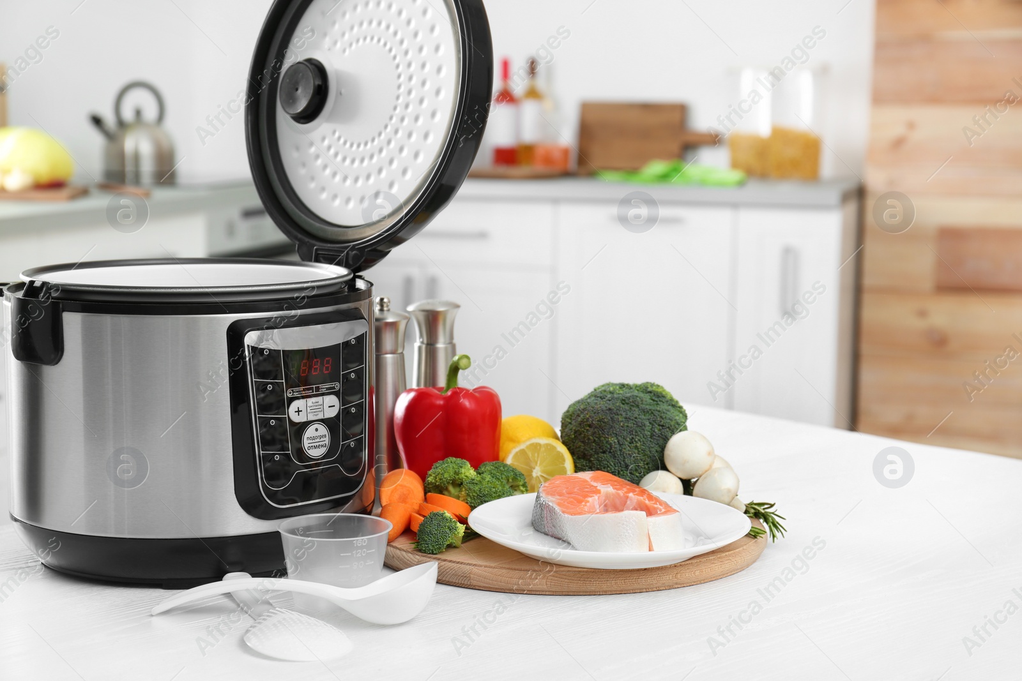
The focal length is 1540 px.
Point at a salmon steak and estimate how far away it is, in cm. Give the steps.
Position in the image: (606, 515)
Endpoints: (536, 500), (684, 532)
Size in the image = √((684 - 536)² + (532 - 500)²) = 151 px
Actual size ≈ 11.1 cm
Depth = focal length · actual size / size in the image = 1540 · 11.1 / 151 = 113.2 cm
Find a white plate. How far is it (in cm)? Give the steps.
Position in the image: (558, 551)
Endpoints: (468, 523), (746, 533)
Size in the image = √((746 - 468)² + (533 - 523)²) = 278 px
Actual size ≈ 21.0 cm
Depth = focal length · actual size / size in the image = 1540 · 21.0 / 278 = 116.3 cm
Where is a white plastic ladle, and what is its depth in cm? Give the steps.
Position in the image: (357, 602)
Endpoints: (158, 604), (432, 593)
Size in the image = √((432 - 158)² + (604 - 593)²) = 274 px
Actual size ≈ 18.4 cm
Depth = focal length · actual size / size in the image = 1540 · 18.4 / 274 = 103.4 cm
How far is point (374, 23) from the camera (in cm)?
122.9
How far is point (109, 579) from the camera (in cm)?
110.0
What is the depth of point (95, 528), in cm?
107.7
